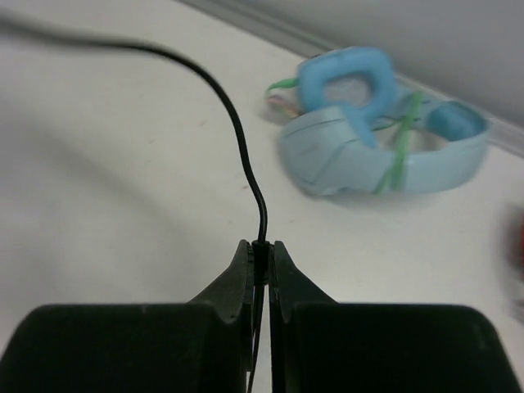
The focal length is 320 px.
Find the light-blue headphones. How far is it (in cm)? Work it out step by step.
Position in the image: (332, 155)
Edges: (290, 121), (485, 118)
Apparent span = √((485 − 290)² + (121 − 118)²) = 195 px
Real span ≈ 19.9 cm
Depth = focal length × real span / apparent span = 320 × 19.9 / 195 = 32.7 cm
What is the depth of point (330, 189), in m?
0.332
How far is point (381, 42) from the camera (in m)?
0.455
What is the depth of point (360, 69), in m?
0.349
